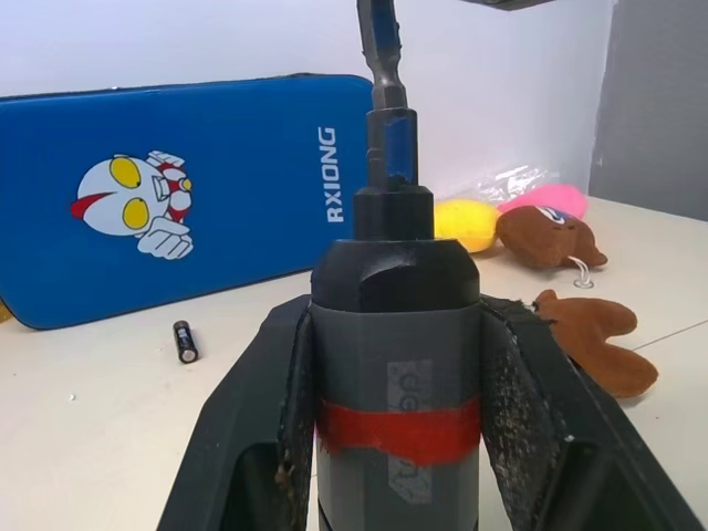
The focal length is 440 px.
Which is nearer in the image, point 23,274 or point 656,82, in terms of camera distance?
point 23,274

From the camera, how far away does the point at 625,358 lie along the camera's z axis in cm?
24.1

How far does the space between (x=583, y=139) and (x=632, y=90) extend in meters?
0.103

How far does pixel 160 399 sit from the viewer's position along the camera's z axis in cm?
28.5

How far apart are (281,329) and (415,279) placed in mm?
27

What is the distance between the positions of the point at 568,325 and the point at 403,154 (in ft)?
0.689

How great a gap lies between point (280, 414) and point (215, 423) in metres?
0.010

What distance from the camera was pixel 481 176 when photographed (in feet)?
2.302

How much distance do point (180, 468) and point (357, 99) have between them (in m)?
0.424

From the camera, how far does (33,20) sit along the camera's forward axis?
1.394 feet

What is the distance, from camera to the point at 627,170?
75.5cm

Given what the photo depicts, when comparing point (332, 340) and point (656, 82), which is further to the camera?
point (656, 82)

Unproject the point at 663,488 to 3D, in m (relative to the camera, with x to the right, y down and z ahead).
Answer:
(0.040, 0.029, 0.056)

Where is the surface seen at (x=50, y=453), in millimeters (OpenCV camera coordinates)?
(-174, 108, 247)

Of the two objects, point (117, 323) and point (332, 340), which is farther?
point (117, 323)

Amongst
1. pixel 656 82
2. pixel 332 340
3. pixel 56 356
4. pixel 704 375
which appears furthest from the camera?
pixel 656 82

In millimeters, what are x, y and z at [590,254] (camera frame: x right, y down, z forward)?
(231, -10, 422)

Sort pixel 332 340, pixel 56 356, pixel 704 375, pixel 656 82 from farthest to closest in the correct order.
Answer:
pixel 656 82 > pixel 56 356 > pixel 704 375 > pixel 332 340

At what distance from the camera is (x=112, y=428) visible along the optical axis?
263 millimetres

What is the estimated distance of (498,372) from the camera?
7.9 cm

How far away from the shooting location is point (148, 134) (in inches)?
14.56

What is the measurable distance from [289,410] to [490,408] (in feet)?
0.135

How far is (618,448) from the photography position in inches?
2.37
